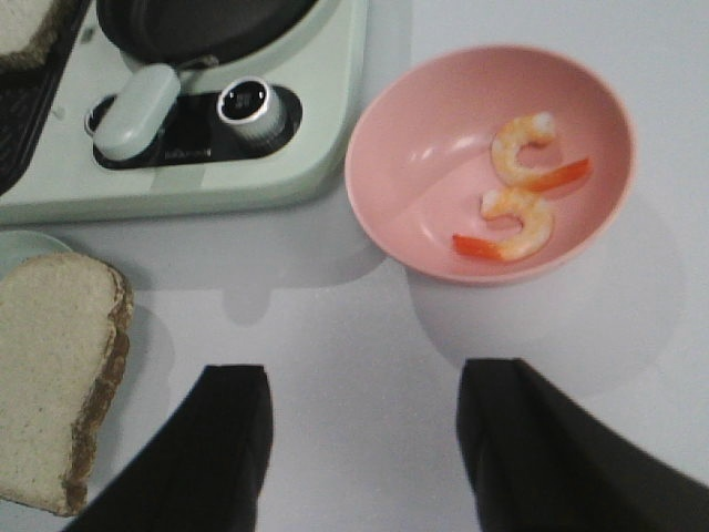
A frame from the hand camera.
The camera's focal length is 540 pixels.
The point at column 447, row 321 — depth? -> 28.8 cm
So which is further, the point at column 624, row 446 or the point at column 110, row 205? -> the point at column 110, row 205
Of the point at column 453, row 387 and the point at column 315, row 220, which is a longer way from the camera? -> the point at column 315, row 220
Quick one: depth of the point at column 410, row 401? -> 27.8 cm
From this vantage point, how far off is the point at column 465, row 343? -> 28.2 cm
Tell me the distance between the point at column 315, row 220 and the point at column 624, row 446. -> 27.0 cm
